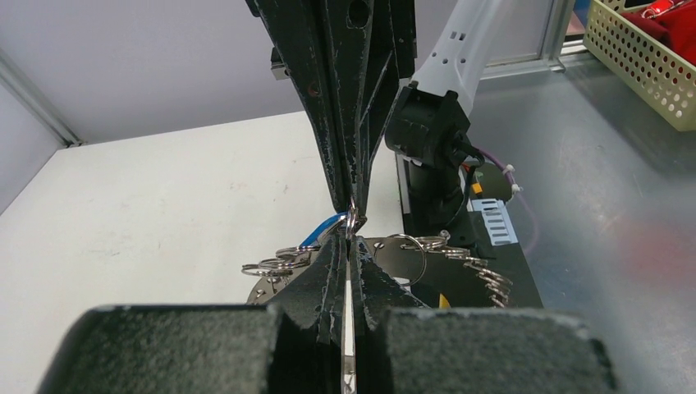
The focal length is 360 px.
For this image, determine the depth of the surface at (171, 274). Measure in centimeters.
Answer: It's roughly 46 centimeters from the lens.
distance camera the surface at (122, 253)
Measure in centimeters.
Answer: Approximately 50 centimeters.
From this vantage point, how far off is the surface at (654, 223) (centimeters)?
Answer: Roughly 40 centimeters.
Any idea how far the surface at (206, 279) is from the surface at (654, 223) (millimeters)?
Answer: About 531 millimeters apart.
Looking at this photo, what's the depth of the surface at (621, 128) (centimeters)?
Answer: Estimated at 50 centimeters.
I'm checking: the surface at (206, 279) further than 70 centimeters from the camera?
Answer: no
